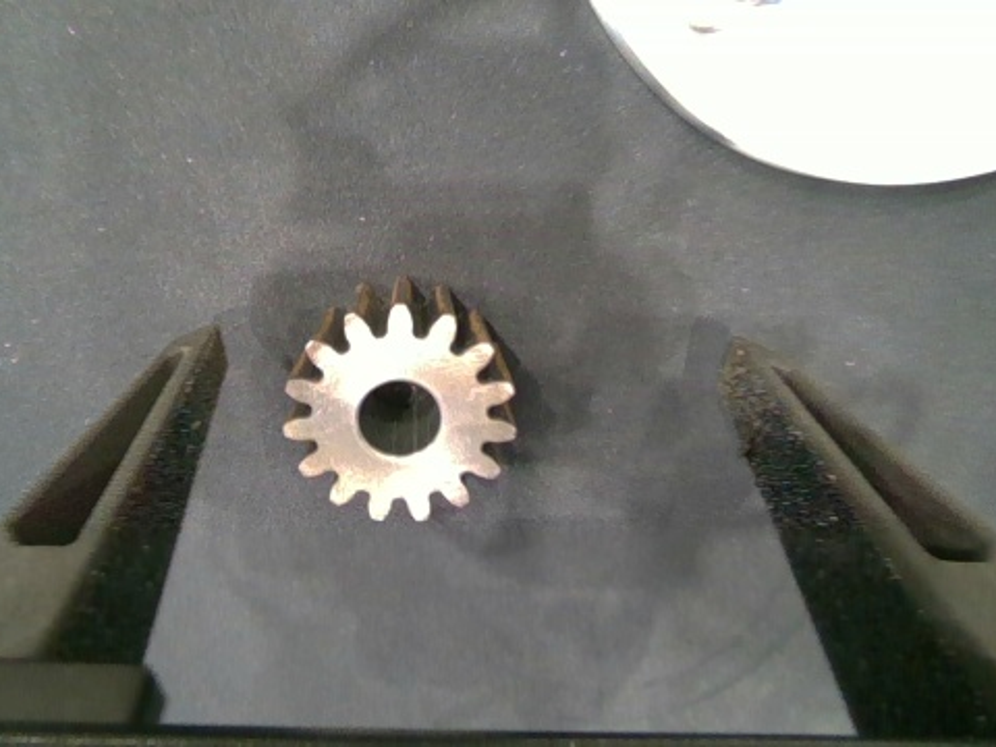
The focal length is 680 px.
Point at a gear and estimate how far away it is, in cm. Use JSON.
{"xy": [401, 413], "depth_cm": 13.7}
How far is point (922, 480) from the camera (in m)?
0.087
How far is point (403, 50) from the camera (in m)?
0.124
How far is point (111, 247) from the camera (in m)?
0.135
